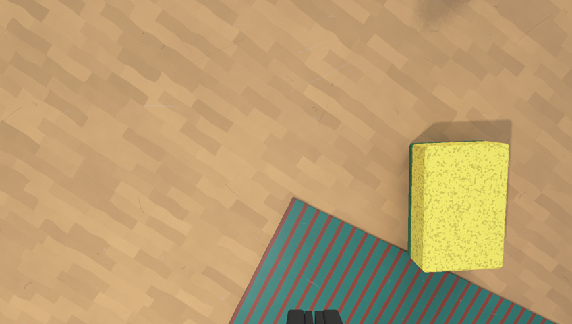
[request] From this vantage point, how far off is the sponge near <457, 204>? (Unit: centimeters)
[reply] 27.1 centimeters
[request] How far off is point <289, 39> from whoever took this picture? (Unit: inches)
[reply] 11.2 inches
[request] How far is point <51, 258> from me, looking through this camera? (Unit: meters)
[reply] 0.301 meters
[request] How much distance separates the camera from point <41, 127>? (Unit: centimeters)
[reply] 28.5 centimeters
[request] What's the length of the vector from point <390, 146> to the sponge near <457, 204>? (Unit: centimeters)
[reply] 7.0 centimeters
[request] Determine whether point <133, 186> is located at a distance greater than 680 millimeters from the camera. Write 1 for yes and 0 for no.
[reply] 0
